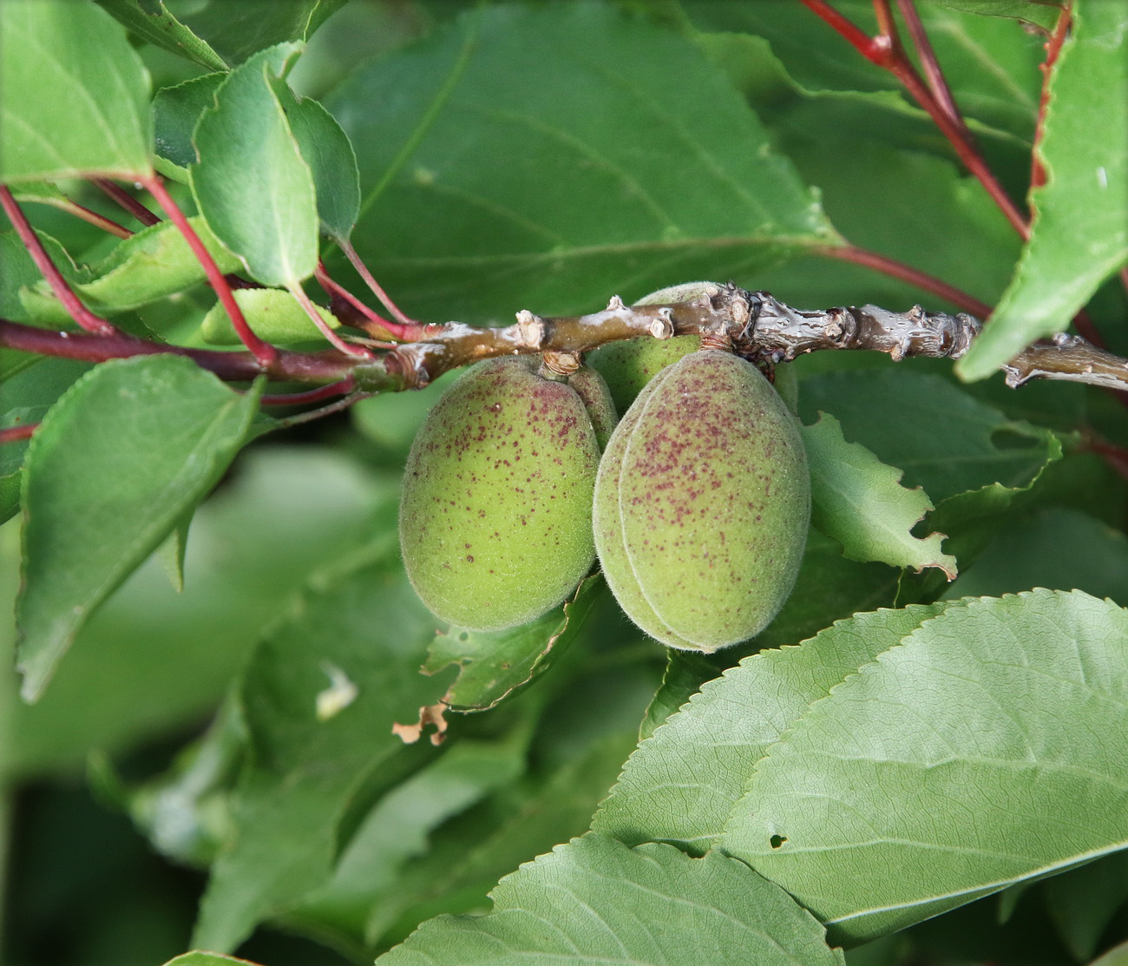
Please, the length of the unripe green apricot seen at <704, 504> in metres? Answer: 0.038 meters.
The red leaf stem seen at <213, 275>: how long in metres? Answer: 0.027 meters.
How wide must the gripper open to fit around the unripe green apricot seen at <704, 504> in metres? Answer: 0.027 meters.
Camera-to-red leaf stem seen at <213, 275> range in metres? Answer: 0.194 meters.
